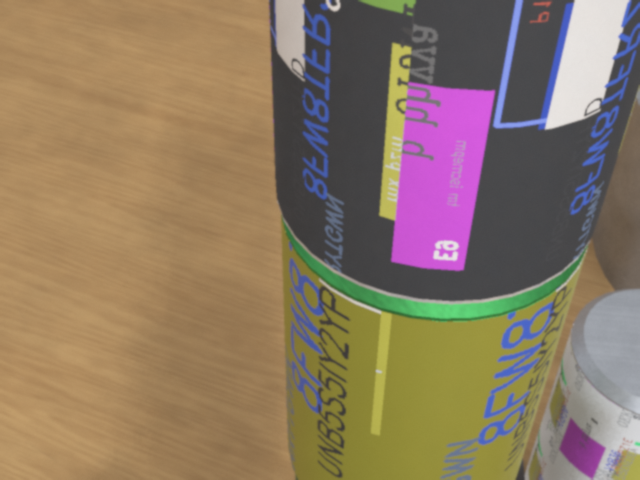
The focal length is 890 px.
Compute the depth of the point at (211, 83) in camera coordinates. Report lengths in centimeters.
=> ~68.3 cm
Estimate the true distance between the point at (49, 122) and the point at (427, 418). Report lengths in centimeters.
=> ~50.2 cm
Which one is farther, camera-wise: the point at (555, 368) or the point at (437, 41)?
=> the point at (555, 368)
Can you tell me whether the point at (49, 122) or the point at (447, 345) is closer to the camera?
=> the point at (447, 345)
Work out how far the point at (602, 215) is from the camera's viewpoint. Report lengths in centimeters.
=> ~54.2 cm
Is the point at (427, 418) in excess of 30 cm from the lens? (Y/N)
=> N
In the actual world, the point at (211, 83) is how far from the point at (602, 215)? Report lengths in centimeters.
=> ~30.9 cm
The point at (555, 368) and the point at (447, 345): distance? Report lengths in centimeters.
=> ~31.8 cm
